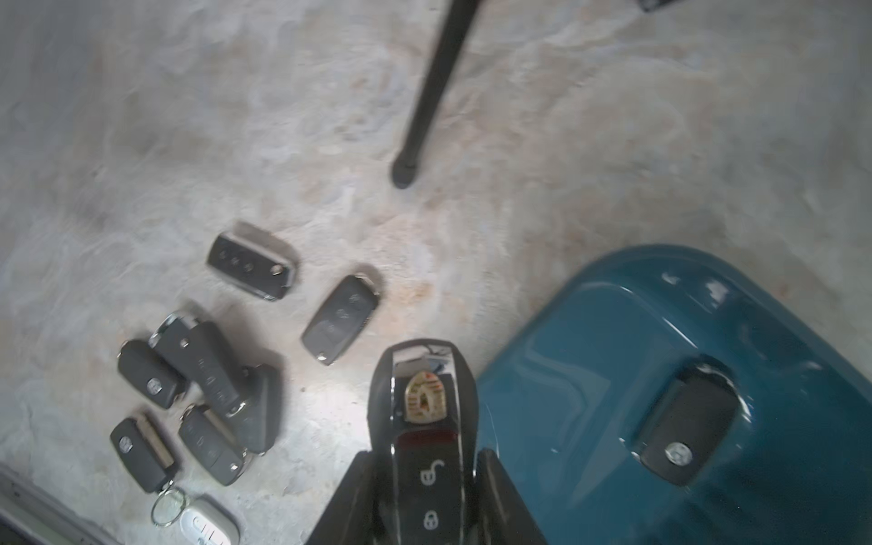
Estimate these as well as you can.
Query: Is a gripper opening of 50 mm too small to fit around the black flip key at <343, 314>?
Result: No
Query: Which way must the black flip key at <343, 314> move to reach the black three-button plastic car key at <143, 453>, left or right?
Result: Left
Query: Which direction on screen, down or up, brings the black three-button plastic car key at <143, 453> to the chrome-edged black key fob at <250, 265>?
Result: Up
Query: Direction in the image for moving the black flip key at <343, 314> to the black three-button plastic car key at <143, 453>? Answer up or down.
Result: Down
